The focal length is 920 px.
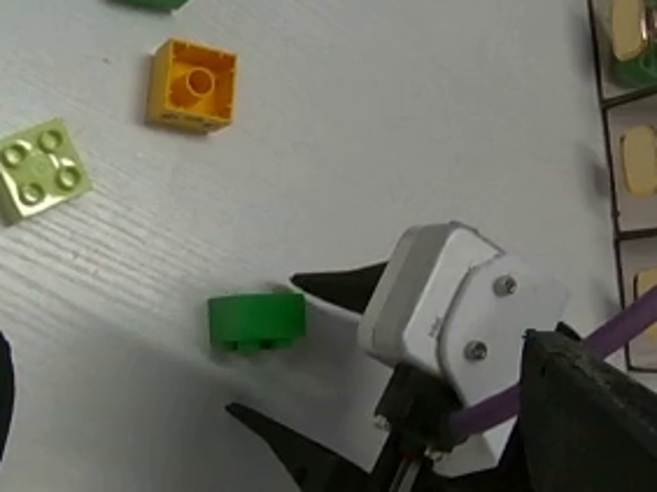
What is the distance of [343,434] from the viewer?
43.3 cm

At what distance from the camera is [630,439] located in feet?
0.325

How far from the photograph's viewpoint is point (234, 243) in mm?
414

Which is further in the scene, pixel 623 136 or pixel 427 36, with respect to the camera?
pixel 623 136

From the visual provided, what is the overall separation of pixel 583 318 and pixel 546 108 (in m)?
0.121

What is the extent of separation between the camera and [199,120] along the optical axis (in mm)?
393

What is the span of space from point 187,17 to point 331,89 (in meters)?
0.080

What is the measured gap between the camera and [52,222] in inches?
14.66

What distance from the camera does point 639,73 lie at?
52.1cm

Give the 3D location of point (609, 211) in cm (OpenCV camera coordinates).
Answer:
(16.4, -2.0, 54.3)

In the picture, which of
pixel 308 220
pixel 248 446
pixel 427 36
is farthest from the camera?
pixel 427 36

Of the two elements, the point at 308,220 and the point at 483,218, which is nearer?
the point at 308,220

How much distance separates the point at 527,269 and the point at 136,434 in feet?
0.655

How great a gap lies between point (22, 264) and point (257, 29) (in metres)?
0.157

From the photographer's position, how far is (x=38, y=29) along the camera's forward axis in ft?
1.237

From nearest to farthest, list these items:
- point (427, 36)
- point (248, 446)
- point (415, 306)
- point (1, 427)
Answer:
point (1, 427) < point (415, 306) < point (248, 446) < point (427, 36)

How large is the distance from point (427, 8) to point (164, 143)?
17.2 cm

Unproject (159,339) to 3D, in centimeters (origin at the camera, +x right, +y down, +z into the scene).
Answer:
(-7.3, 4.0, 39.1)

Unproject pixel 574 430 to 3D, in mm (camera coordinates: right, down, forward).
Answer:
(32, 24, 120)

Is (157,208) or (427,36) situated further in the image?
(427,36)

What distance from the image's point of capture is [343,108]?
45.3cm

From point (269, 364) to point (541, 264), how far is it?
0.178 meters

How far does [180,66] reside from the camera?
1.304 feet
